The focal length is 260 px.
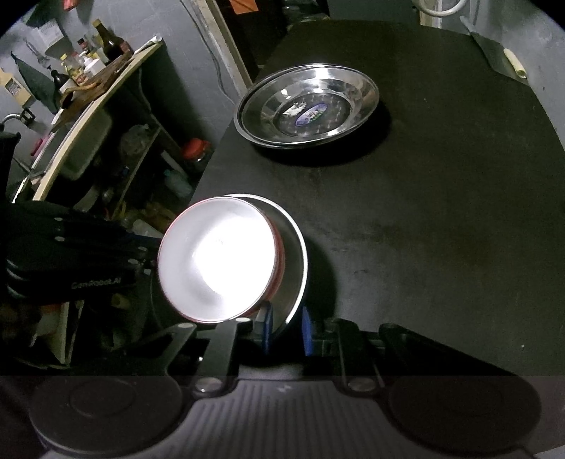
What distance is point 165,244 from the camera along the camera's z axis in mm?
166

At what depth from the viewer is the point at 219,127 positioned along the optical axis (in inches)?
46.59

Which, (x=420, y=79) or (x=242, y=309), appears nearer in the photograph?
(x=242, y=309)

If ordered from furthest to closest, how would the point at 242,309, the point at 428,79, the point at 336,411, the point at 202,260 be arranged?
the point at 428,79 > the point at 202,260 > the point at 242,309 > the point at 336,411

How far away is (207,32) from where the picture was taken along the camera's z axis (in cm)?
68.2

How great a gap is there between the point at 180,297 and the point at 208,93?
1106mm

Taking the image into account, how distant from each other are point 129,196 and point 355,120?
1.137 metres

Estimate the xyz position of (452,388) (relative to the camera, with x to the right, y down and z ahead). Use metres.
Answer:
(0.040, 0.035, 0.046)

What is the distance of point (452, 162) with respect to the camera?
0.722 feet

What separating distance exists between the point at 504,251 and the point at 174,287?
26.7 cm

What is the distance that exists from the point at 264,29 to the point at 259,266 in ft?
5.690

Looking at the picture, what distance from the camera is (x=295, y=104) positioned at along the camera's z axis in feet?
0.968

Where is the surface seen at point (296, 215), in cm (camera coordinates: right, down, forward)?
(1.0, -2.6, 24.1)

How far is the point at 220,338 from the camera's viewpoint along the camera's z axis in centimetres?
8.0

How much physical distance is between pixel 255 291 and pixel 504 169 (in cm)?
28.0

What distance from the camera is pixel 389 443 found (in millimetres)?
35

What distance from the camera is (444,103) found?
0.829 feet

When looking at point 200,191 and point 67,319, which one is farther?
point 67,319

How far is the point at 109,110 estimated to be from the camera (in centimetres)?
79.6

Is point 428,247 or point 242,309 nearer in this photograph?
point 242,309

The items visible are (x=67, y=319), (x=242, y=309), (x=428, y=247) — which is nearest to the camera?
(x=242, y=309)

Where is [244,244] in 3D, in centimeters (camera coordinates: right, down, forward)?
(-2.6, 0.1, 16.7)

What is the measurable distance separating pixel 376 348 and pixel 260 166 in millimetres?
237
